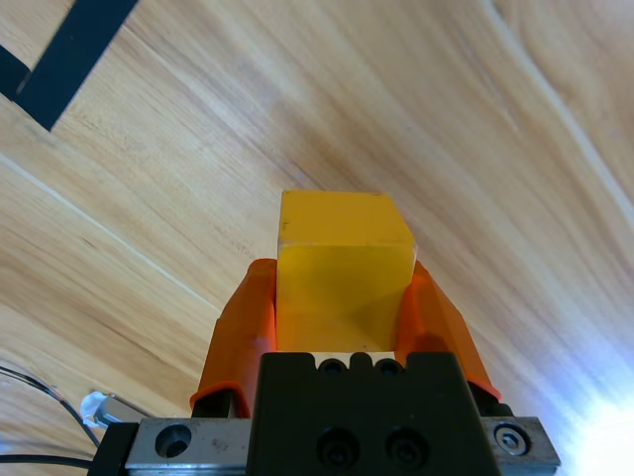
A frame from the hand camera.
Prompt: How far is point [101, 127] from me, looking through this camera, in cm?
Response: 19.4

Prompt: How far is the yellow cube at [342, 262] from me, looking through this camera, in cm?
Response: 11.5

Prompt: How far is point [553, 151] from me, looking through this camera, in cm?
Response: 20.2

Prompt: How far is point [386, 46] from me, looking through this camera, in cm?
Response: 17.8

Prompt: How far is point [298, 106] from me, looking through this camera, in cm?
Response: 19.0

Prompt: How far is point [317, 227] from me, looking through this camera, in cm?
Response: 12.1

